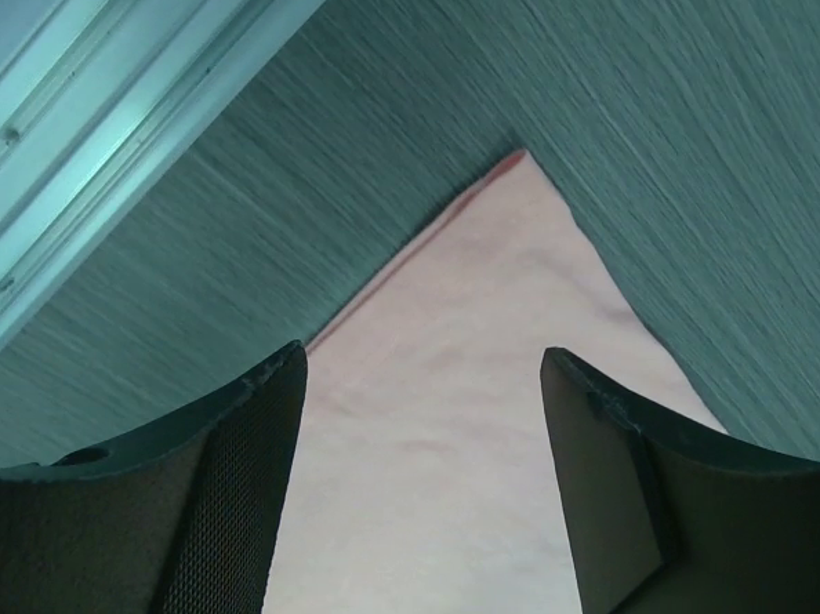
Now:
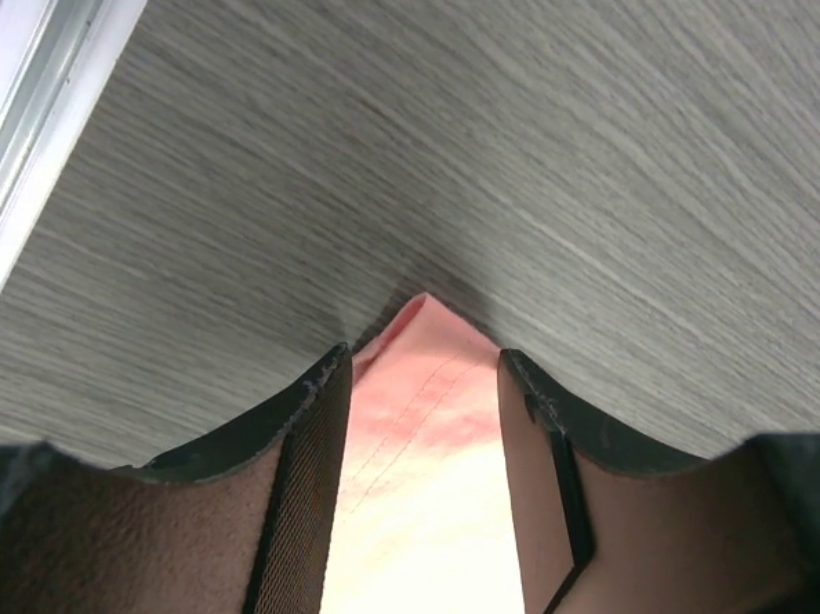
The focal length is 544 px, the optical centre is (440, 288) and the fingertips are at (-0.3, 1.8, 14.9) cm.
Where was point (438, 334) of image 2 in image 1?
[525, 186]
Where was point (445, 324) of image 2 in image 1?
[531, 181]
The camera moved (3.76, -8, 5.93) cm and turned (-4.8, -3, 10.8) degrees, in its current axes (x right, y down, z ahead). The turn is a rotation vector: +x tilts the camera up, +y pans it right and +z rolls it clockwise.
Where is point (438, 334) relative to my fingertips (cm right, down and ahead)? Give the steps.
In image 1: (525, 186)
Lens distortion: small
With the camera's turn undone = (525, 186) rotated by (4.8, 3, -10.8) degrees = (531, 120)
Parallax in y = 120 - 334 = -214 px
Pixels from centre = 120 - 288 = -168 px
Depth = (focal length × move down - pixels from centre × move ahead) / parallax = (544 × (-8) - (-168) × 5.93) / (-214) = (-4352 - (-996.24)) / (-214) = -3355.76 / (-214) = 15.7 cm
Right of the camera = (x - centre x) × depth / focal length = (438 - 440) × 15.7 / 544 = -0.1 cm
Down from the camera = (y - centre y) × depth / focal length = (334 - 288) × 15.7 / 544 = 1.3 cm
Offset = (right, down, depth) - fingertips = (-0.1, 1.3, 15.7) - (-0.3, 1.8, 14.9) = (0.2, -0.5, 0.8) cm
Is that point where the fingertips would close? maybe
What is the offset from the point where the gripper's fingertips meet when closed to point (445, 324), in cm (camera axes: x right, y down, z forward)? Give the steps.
In image 1: (531, 181)
Lens distortion: small
With the camera's turn undone = (531, 181) rotated by (4.8, 3, -10.8) degrees = (536, 113)
Parallax in y = 113 - 324 = -211 px
Pixels from centre = 113 - 288 = -175 px
Depth = (focal length × move down - pixels from centre × move ahead) / parallax = (544 × (-8) - (-175) × 5.93) / (-211) = (-4352 - (-1037.75)) / (-211) = -3314.25 / (-211) = 15.7 cm
Right of the camera = (x - centre x) × depth / focal length = (445 - 440) × 15.7 / 544 = 0.1 cm
Down from the camera = (y - centre y) × depth / focal length = (324 - 288) × 15.7 / 544 = 1.0 cm
Offset = (right, down, depth) - fingertips = (0.1, 1.0, 15.7) - (-0.3, 1.8, 14.9) = (0.4, -0.8, 0.8) cm
Is that point where the fingertips would close? maybe
